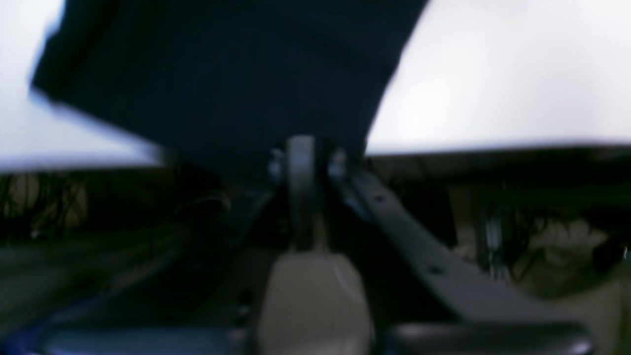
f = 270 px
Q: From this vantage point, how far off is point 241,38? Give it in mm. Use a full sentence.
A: The camera's distance to point 241,38 comes out to 181 mm.
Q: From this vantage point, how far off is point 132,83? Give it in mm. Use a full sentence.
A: The camera's distance to point 132,83 comes out to 165 mm.
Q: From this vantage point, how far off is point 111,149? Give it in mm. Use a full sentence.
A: The camera's distance to point 111,149 comes out to 161 mm.
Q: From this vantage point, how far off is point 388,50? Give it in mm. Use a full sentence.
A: The camera's distance to point 388,50 comes out to 203 mm.
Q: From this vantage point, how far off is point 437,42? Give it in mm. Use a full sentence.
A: The camera's distance to point 437,42 comes out to 213 mm.
